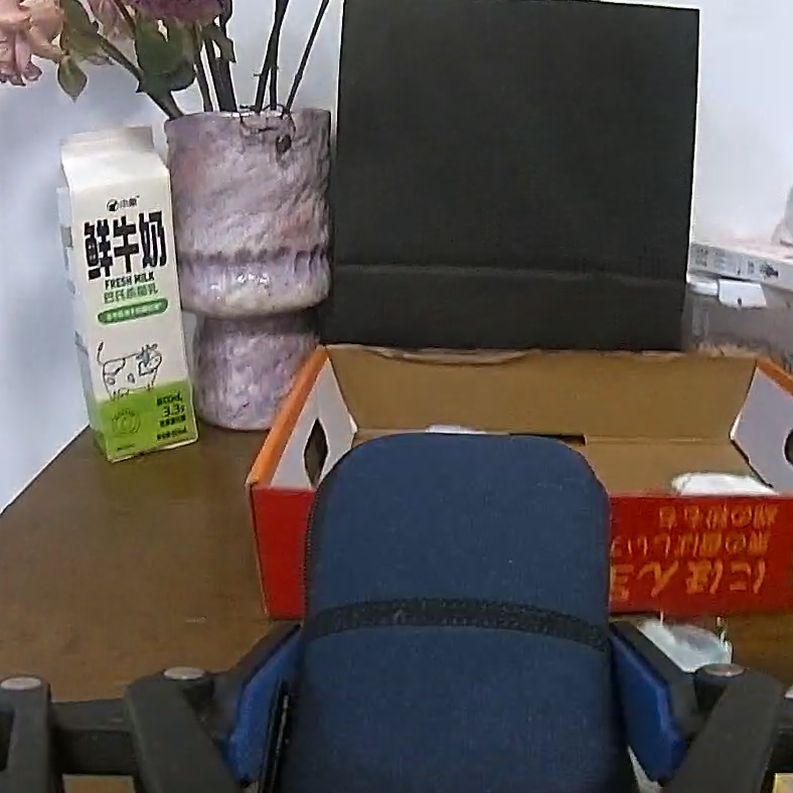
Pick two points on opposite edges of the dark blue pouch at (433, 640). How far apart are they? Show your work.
Actual size ≈ 5.8 cm
Endpoints: (298, 645), (610, 634)
Size in pixels = sqrt((610 - 298)^2 + (645 - 634)^2) = 312 px
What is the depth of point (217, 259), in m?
0.496
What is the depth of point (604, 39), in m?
0.455
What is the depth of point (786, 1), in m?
0.533
